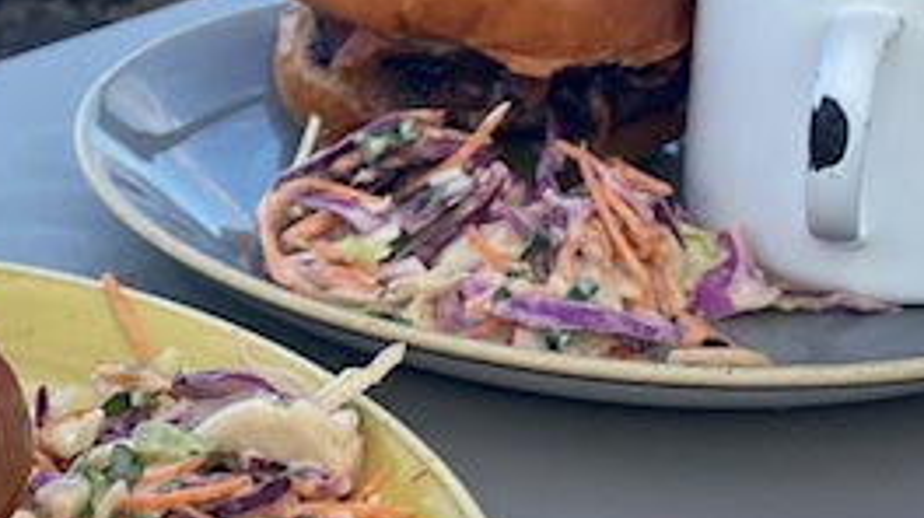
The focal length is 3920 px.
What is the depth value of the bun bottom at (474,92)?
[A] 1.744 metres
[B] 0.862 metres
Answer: B
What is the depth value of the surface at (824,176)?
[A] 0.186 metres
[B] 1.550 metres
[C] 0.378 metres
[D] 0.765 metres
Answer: D
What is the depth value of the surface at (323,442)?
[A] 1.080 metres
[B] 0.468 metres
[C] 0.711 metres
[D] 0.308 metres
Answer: C
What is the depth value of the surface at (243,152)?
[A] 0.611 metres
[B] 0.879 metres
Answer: B
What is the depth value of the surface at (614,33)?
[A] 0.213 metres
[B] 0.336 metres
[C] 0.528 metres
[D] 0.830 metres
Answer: D
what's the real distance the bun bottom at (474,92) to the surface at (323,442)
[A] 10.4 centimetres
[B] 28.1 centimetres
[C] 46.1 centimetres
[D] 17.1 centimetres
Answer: D
